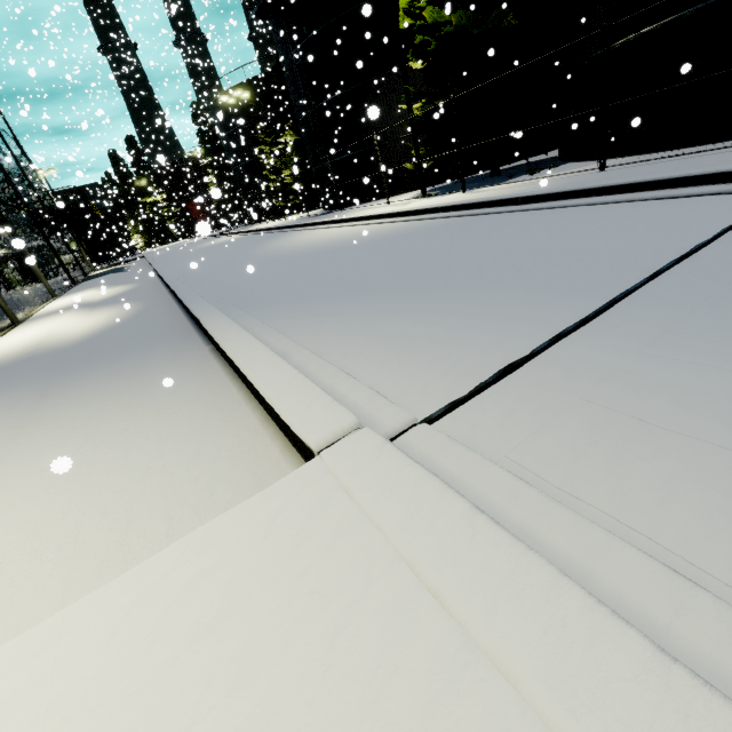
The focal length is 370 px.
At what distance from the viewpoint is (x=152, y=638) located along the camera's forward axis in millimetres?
1370

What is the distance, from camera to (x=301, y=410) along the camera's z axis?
2498 millimetres

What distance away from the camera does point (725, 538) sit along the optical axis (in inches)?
55.8

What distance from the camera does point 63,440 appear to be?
419cm

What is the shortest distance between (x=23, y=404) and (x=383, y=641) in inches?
270

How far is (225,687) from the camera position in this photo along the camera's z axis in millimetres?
1154

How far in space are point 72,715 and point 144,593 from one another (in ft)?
1.28

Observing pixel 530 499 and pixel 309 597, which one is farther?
pixel 530 499

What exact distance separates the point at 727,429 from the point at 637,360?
0.76 meters

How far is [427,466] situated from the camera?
2.04 m

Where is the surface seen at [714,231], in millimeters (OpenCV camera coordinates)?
(4044, -1561, 4250)

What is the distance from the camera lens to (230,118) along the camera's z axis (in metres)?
37.4

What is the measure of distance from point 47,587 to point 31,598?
0.28ft

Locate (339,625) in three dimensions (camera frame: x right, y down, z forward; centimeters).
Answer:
(-9, 88, 124)

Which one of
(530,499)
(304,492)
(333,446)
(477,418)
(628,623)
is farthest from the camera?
(477,418)

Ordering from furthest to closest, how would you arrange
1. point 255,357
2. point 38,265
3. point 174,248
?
point 174,248, point 38,265, point 255,357

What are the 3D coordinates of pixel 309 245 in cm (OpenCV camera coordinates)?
(-200, -427, 1295)

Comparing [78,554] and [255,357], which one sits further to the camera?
[255,357]

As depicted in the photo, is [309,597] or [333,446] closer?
[309,597]

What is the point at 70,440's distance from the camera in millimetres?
4121

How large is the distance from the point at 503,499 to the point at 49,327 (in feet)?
44.5

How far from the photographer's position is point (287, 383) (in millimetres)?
2867

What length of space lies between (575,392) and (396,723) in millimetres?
2061
